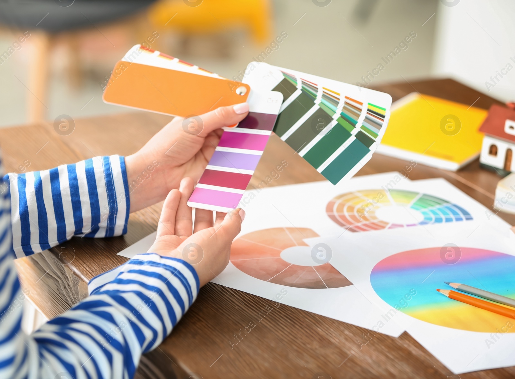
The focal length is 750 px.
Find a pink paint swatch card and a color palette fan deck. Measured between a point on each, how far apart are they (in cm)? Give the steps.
Pink paint swatch card: pixel (237, 155), depth ≈ 72.0 cm
Color palette fan deck: pixel (325, 119), depth ≈ 72.1 cm
Offset across the image ≈ 9.1 cm
Depth offset = 72.1 − 72.0 = 0.1 cm
Total distance = √(offset across the image² + depth offset²) = √(9.1² + 0.1²) = 9.1 cm
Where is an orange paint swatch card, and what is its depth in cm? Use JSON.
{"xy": [170, 90], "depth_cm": 73.8}
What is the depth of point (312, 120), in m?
0.724
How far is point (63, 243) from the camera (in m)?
0.721
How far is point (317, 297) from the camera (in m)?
0.652
